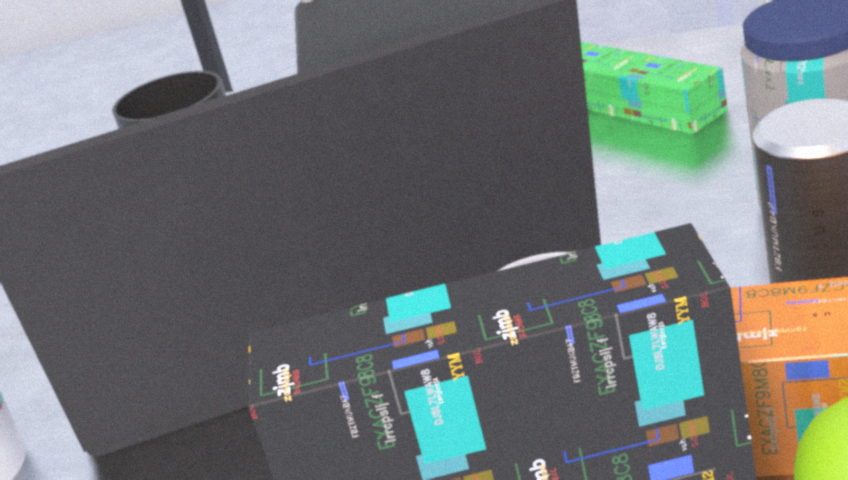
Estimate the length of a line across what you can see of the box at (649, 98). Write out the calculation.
Actual size ~ 5.5 cm
Edges: (645, 123), (658, 56)
Apparent size = sqrt((658 - 645)**2 + (123 - 56)**2) = 68 px
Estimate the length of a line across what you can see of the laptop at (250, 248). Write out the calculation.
Actual size ~ 34.2 cm
Edges: (19, 320), (590, 143)
Apparent size = sqrt((590 - 19)**2 + (320 - 143)**2) = 598 px
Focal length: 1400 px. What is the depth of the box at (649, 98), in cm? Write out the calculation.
Depth = focal length * actual size / apparent size = 1400 * 5.5 / 68 = 113.2 cm
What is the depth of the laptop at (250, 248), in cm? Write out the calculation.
Depth = focal length * actual size / apparent size = 1400 * 34.2 / 598 = 80.1 cm
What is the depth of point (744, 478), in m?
0.636
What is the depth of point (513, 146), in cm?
81.0
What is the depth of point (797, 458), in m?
0.648
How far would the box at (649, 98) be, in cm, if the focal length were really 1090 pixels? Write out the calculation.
Depth = focal length * actual size / apparent size = 1090 * 5.5 / 68 = 88.2 cm
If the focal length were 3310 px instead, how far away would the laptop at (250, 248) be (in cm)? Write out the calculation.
Depth = focal length * actual size / apparent size = 3310 * 34.2 / 598 = 189.3 cm
